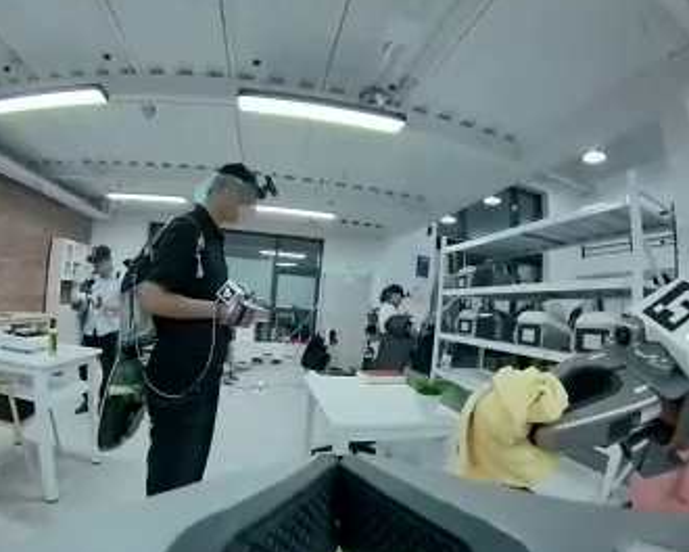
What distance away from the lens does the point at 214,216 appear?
4.299ft

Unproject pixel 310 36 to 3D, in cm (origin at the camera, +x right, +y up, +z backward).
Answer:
(-22.3, 167.1, -193.0)

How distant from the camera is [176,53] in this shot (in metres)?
2.00

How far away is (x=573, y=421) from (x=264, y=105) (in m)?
2.50

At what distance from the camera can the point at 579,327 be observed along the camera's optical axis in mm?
1675

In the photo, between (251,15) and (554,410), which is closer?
(554,410)

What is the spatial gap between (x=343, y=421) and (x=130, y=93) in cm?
286.4

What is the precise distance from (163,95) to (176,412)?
7.953 feet

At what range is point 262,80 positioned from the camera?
2.41 metres

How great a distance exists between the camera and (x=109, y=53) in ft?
6.08

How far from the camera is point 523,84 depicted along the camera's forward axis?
213.0cm

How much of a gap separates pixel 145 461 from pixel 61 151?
422.1 cm

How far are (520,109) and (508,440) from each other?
309.3 cm

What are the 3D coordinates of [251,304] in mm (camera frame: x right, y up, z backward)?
(-367, -109, -1209)

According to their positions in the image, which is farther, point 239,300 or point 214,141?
point 214,141

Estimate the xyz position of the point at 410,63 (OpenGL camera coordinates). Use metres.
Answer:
(0.497, 1.593, -2.139)

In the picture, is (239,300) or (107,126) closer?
(239,300)

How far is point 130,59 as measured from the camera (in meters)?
1.97

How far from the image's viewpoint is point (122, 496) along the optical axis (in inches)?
54.11

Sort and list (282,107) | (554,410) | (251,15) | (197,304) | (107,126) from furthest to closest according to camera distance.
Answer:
(107,126) > (282,107) > (251,15) > (197,304) > (554,410)

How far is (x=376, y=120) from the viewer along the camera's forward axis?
2.32 metres

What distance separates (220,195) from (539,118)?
111.01 inches

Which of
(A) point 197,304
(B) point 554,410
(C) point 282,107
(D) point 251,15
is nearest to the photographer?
(B) point 554,410
